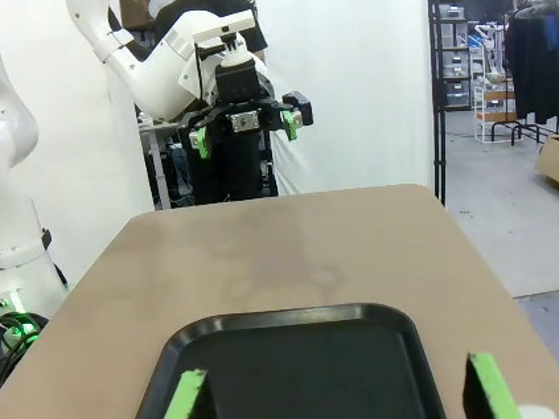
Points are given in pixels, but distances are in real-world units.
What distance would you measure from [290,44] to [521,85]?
3427 millimetres

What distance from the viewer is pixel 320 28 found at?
1.604 m

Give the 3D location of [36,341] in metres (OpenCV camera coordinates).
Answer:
(-0.309, 0.164, 0.530)

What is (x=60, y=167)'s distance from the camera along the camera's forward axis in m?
1.711

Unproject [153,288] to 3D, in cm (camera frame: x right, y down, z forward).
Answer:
(-17.2, 10.7, 62.8)

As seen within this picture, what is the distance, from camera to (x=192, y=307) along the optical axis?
1.885ft

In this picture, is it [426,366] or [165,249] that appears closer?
[426,366]

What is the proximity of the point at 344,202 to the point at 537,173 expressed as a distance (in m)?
3.363

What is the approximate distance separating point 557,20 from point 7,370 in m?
4.709

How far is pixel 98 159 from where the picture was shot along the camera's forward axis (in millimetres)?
1717

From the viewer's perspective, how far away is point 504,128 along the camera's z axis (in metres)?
4.880

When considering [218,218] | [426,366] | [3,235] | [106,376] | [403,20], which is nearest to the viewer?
[426,366]

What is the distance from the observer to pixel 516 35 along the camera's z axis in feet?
13.076

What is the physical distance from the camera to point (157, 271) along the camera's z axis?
67.4 centimetres

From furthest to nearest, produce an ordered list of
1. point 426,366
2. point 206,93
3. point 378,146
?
point 378,146 → point 206,93 → point 426,366

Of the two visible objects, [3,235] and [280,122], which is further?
[3,235]

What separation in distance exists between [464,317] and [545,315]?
1646mm

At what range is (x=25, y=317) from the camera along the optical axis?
0.697 metres

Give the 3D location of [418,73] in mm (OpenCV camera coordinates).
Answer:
(508, -506, 1655)

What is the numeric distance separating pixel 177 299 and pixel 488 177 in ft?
11.349

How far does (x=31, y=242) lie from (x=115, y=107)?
3.444 feet

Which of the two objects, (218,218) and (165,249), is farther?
(218,218)

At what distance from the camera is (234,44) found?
1.811 ft
